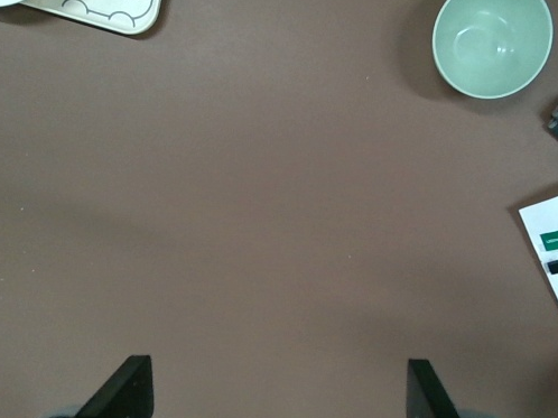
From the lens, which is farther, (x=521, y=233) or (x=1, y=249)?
(x=1, y=249)

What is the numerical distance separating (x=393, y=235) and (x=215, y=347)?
0.899 ft

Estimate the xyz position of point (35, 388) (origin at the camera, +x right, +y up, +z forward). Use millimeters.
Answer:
(-334, -246, 616)

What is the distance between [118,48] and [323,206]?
30.5cm

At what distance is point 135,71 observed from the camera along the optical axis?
524 millimetres

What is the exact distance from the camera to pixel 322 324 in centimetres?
55.2

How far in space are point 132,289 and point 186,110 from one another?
24.0 cm

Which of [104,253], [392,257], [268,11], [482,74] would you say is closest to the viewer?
[482,74]

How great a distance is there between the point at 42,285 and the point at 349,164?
16.78 inches

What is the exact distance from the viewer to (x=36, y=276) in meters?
0.583

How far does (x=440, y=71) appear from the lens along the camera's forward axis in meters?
0.449

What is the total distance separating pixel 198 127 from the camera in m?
0.527

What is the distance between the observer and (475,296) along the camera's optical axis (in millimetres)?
521

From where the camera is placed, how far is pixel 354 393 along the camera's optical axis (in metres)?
0.564

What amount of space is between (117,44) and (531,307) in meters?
0.595

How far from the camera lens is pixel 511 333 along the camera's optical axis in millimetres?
524

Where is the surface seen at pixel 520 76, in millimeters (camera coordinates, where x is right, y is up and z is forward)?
(256, 140, 439)

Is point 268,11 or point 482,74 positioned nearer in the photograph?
point 482,74

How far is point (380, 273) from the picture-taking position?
0.531 m

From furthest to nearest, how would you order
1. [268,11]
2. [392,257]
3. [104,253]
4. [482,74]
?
[104,253]
[392,257]
[268,11]
[482,74]

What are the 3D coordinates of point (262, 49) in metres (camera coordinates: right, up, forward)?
(-0.018, 0.183, 0.502)

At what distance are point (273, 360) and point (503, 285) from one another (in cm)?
30.7
